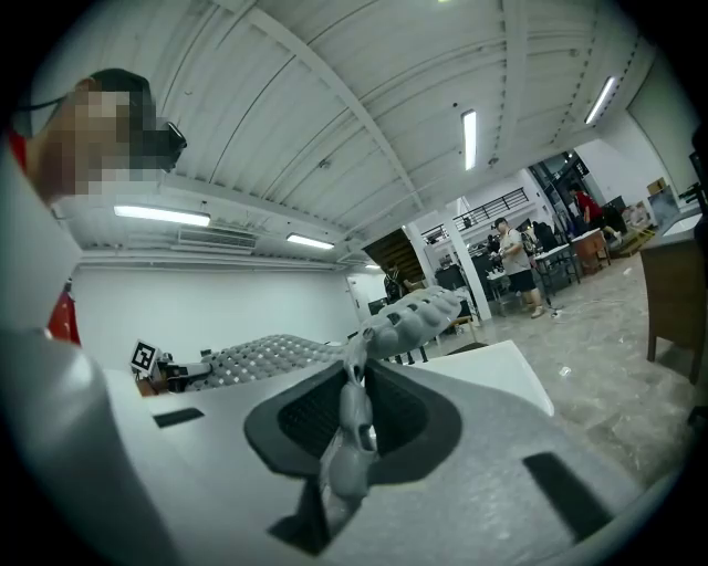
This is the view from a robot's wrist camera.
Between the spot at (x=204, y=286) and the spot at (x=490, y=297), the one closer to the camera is the spot at (x=204, y=286).
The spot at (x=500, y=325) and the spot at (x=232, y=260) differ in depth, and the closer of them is the spot at (x=500, y=325).
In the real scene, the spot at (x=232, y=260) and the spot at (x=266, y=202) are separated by 1.32m, point to point.
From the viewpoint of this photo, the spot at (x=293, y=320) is 3.68m away.
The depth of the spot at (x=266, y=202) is 2.07m.
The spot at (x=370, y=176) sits 2.33m from the camera.
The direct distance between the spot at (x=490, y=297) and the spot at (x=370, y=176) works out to 3.30m.
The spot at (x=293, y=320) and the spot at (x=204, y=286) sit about 2.00m from each other.
